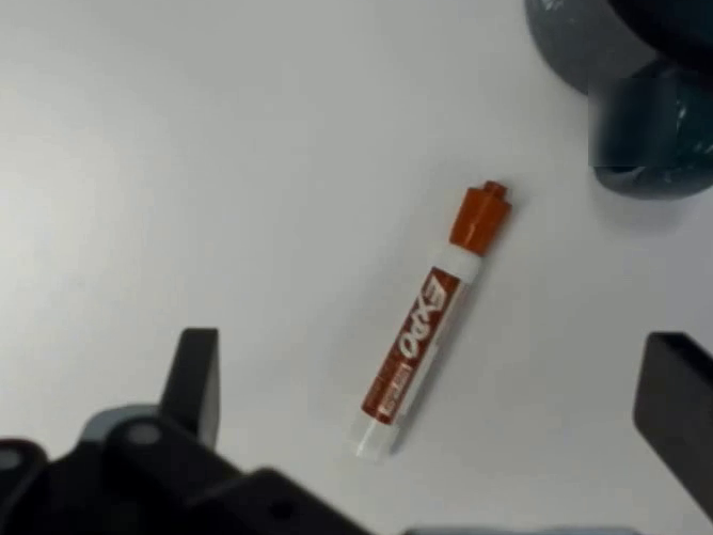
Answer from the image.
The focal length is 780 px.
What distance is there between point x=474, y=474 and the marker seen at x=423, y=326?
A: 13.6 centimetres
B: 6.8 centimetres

B

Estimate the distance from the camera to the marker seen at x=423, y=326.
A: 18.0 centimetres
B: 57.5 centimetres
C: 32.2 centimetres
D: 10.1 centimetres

C

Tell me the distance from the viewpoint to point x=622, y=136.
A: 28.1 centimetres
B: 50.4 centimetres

A

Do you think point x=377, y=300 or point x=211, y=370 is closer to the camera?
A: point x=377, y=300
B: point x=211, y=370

B

